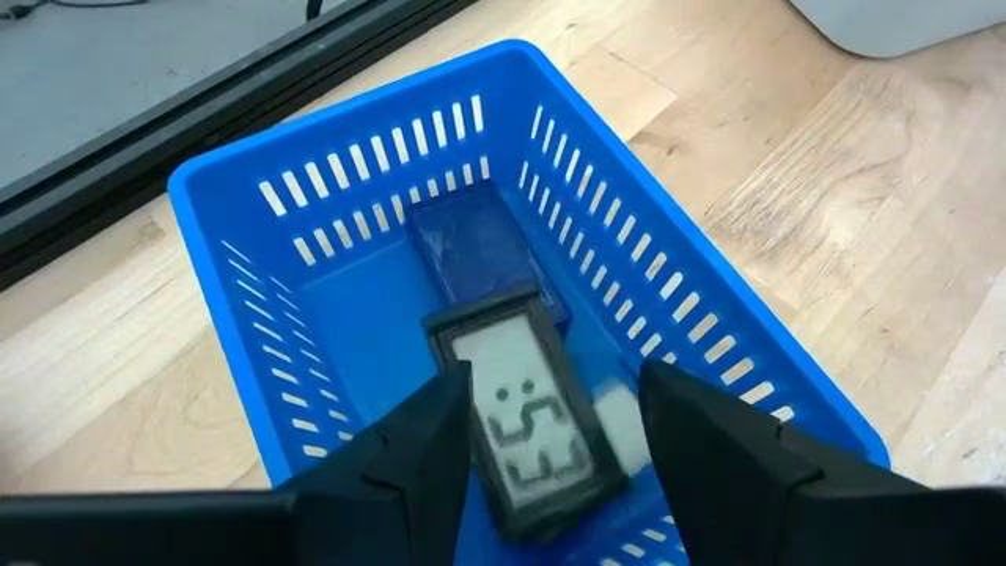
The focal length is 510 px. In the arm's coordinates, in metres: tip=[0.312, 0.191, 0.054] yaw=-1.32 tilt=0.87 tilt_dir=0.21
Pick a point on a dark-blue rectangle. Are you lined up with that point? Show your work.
Dark-blue rectangle: pixel (473, 242)
Going straight down, the gripper lands at: (528, 444)
Gap right in the picture ~ -0.019 m
Gap up in the picture ~ 0.062 m
Picture right, in the arm's axes = (cos(yaw), sin(yaw)) = (cos(-1.32), sin(-1.32)) = (0.248, -0.969)
Picture up, in the arm's axes = (-sin(yaw), cos(yaw)) = (0.969, 0.248)
Move = gap right * picture right + gap up * picture up = -0.019 * (0.248, -0.969) + 0.062 * (0.969, 0.248) = (0.055, 0.034) m
New position = tip + move = (0.312, 0.191) + (0.055, 0.034) = (0.367, 0.225) m
Distance to move = sqrt(0.055**2 + 0.034**2) = 0.065 m
Lined up (within 0.02 m)? 0.065 >= 0.02, so no
